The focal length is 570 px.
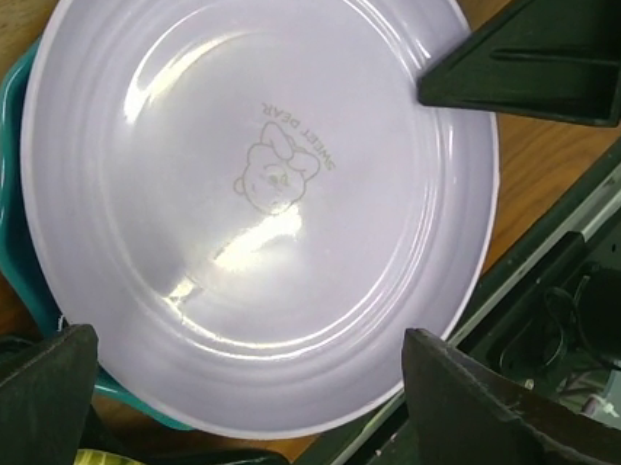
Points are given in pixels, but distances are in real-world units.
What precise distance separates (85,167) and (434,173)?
0.515ft

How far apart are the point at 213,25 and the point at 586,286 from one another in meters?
0.327

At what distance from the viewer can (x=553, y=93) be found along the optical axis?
235 millimetres

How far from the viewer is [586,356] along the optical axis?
424mm

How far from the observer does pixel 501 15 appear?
0.753 ft

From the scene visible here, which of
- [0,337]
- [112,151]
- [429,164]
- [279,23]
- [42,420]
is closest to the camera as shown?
[42,420]

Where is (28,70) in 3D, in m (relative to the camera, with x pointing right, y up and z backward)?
(-0.088, 0.051, -0.172)

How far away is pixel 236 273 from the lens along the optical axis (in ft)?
0.759

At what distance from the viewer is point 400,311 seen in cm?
26.5

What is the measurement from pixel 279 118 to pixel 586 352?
0.999 feet

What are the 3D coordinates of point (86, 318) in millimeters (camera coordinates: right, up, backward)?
(-74, -28, -182)

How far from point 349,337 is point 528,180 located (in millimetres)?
200

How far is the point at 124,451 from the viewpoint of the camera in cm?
19.3

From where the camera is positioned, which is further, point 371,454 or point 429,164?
point 371,454

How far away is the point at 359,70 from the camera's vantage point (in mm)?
247

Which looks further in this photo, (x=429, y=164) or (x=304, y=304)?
(x=429, y=164)

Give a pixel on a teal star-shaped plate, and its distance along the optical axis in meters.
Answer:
[10,220], 0.174 meters

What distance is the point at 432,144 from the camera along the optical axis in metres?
0.268
